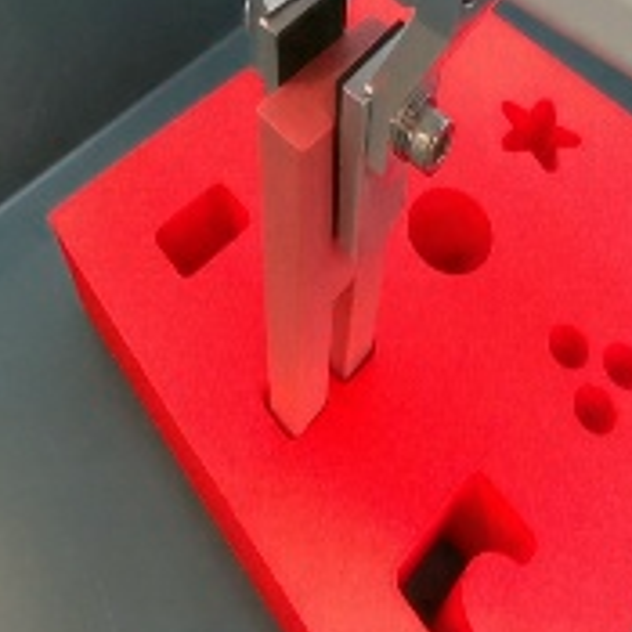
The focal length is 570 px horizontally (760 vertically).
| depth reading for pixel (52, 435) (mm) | 241 |
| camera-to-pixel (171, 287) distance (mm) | 216 |
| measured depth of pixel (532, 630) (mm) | 166 |
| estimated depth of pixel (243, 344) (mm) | 206 |
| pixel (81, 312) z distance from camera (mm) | 269 |
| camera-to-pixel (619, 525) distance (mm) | 180 |
